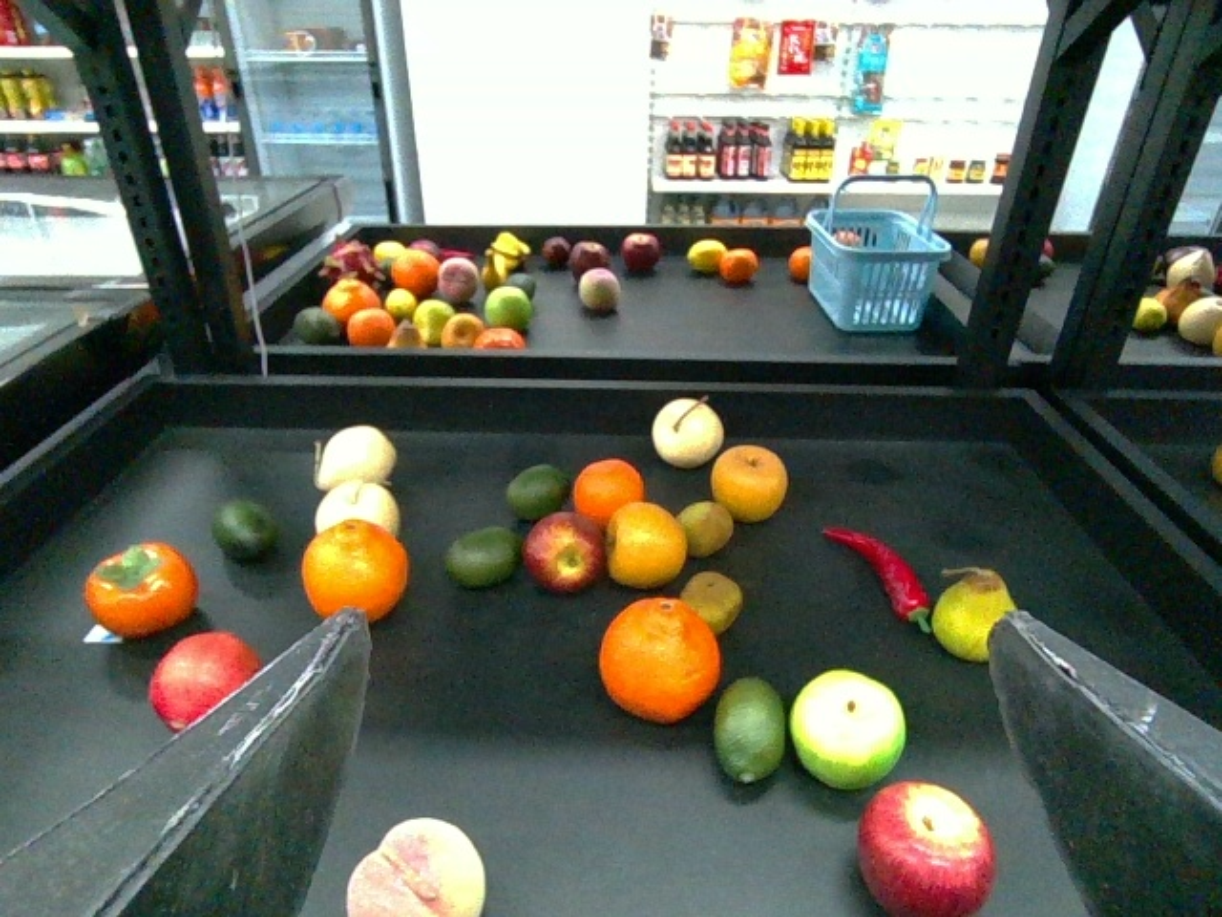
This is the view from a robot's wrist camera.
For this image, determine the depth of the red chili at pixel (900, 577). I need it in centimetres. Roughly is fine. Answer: That's 73 cm.
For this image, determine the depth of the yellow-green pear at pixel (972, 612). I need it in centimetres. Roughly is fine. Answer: That's 65 cm.
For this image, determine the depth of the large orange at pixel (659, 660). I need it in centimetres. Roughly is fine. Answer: That's 59 cm.
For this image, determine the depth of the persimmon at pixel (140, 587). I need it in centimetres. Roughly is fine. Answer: That's 66 cm.
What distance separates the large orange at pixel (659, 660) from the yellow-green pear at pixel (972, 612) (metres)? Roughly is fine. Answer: They're about 0.28 m apart.
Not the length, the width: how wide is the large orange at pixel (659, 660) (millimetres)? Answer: Close to 96 mm.
